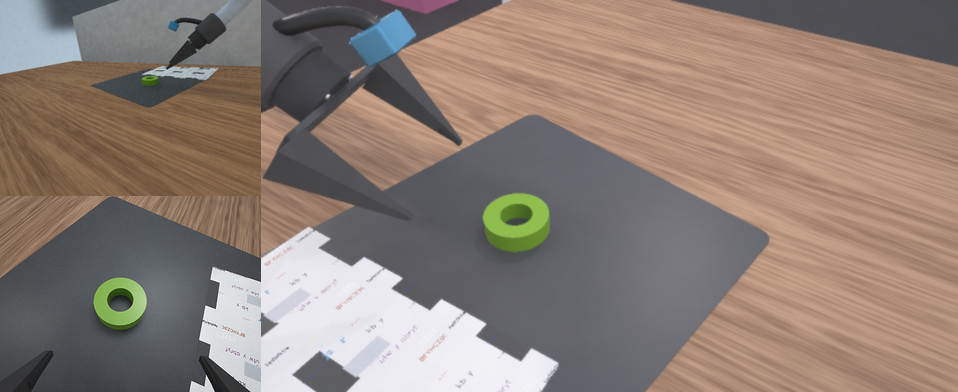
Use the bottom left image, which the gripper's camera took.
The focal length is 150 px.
Report the distance the roll of tape lies ahead of the fingertips along the gripper's heading. Answer in a sentence.
The fingertips would draw level with the roll of tape after a forward move of 0.094 m.
The roll of tape is on the left or the right of the end effector? Answer in a sentence.
Aligning the TCP with the roll of tape requires a shift to the left.
How far above or below the gripper's pointing line is the roll of tape in the wrist camera image? Answer in a sentence.
Measured in the wrist cam image, the roll of tape's vertical distance from the end effector's aim line is 0.017 m up.
